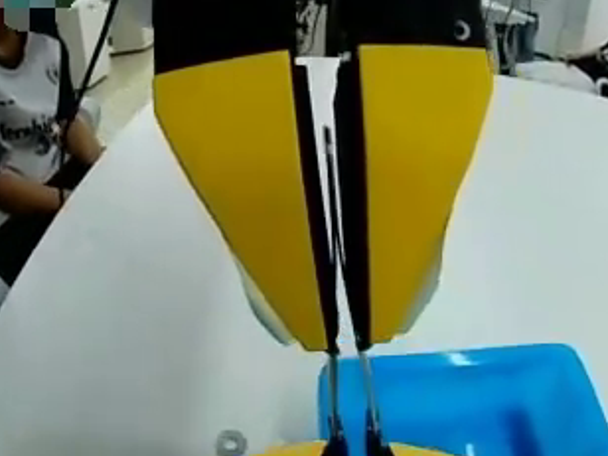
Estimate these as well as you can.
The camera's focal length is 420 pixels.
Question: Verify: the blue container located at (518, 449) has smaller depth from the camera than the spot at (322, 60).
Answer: Yes

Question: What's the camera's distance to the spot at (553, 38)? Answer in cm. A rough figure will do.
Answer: Its depth is about 356 cm.

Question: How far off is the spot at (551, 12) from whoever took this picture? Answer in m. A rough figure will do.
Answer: Somewhere near 3.41 m.

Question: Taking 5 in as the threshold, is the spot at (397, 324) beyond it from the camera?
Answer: No

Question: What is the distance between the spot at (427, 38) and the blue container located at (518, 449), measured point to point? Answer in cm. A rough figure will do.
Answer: The distance is about 20 cm.

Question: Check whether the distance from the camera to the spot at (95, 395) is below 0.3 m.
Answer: Yes

